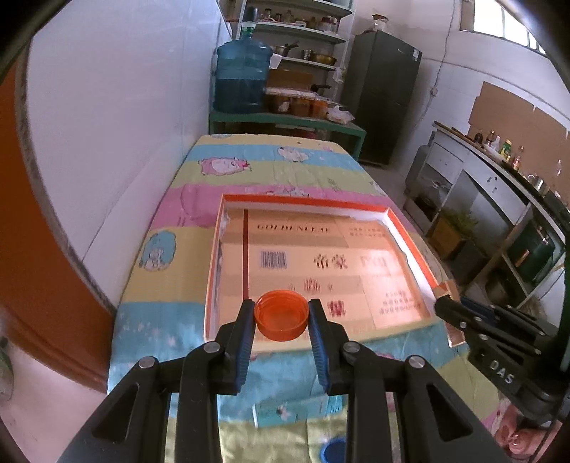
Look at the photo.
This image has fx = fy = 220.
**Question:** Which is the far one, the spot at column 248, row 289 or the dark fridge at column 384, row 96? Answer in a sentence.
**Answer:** The dark fridge at column 384, row 96 is the farther one.

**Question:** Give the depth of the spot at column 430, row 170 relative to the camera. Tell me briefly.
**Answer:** Roughly 1220 millimetres from the viewpoint.

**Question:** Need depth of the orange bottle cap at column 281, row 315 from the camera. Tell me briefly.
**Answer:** Maybe 117 millimetres.

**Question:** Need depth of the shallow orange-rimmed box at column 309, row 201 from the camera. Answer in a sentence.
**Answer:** That's 348 millimetres.

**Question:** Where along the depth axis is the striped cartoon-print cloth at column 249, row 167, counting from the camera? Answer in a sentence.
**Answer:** I'd estimate 468 millimetres.

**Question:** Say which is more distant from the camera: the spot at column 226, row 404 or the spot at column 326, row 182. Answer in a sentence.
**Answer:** The spot at column 326, row 182 is deeper.

